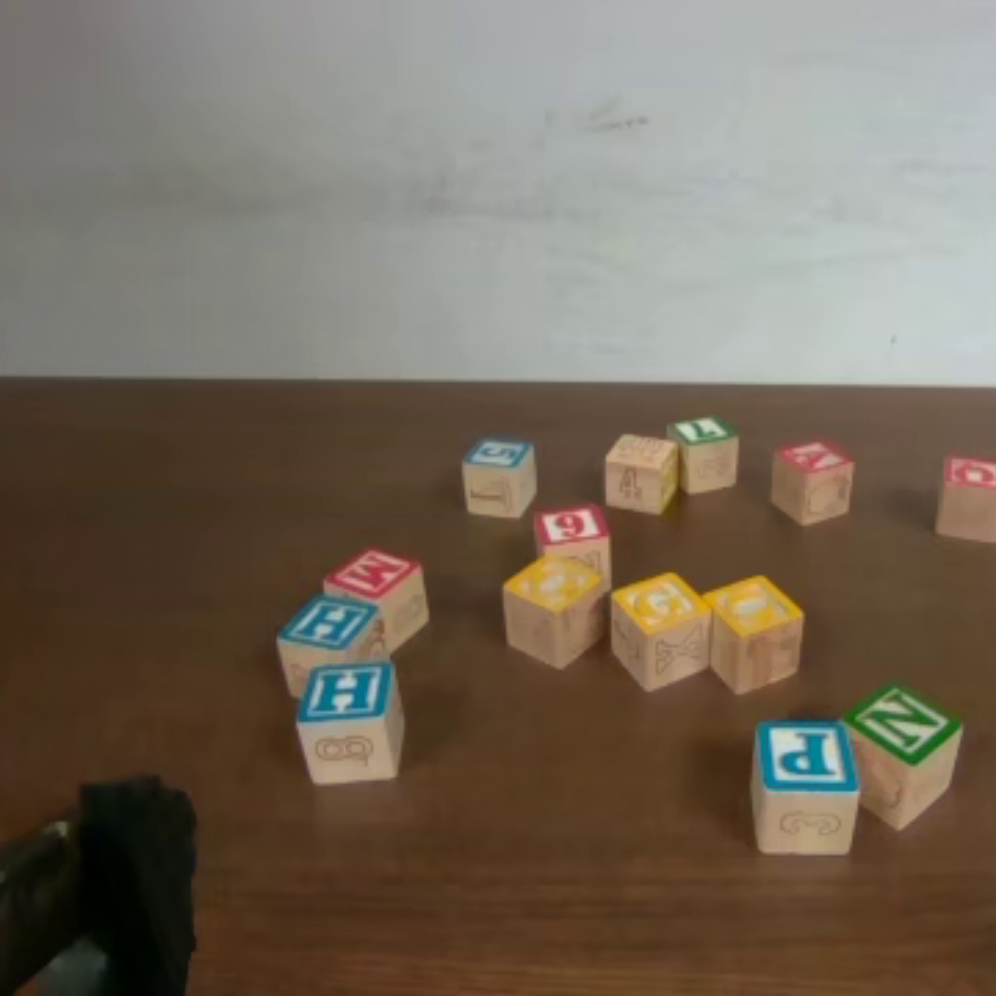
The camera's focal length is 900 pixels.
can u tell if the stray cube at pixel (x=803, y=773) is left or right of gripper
Right for the stray cube at pixel (x=803, y=773).
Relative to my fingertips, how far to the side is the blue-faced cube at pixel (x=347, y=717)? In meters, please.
0.097 meters left, roughly.
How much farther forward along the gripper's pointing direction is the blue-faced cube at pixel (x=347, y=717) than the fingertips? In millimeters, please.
Around 169 millimeters forward.
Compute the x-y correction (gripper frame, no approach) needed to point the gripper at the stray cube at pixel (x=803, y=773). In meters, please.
It's 0.053 meters right and 0.129 meters down in the gripper's frame.
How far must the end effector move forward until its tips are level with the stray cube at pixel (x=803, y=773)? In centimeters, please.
14.5 centimeters.
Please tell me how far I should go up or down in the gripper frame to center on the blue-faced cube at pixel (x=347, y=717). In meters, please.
It's 0.127 meters down.
